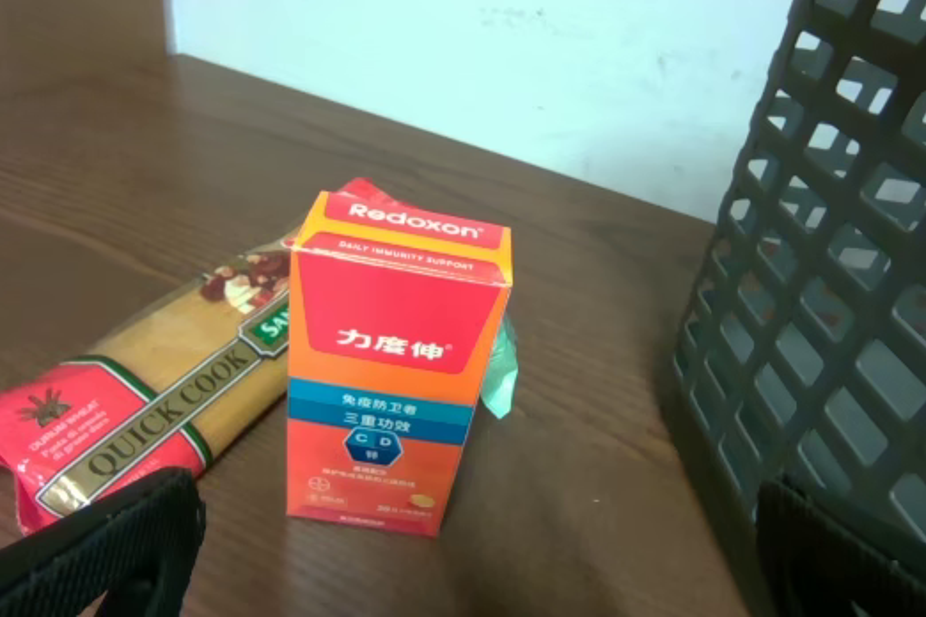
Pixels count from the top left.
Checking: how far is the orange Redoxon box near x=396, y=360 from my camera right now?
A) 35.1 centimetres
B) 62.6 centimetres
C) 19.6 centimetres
C
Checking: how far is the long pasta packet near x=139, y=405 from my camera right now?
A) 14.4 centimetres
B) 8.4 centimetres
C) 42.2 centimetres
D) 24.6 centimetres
D
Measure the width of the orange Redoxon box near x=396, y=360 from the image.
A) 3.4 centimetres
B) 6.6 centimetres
B
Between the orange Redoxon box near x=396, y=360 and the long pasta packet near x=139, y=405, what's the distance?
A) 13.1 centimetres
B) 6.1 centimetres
A
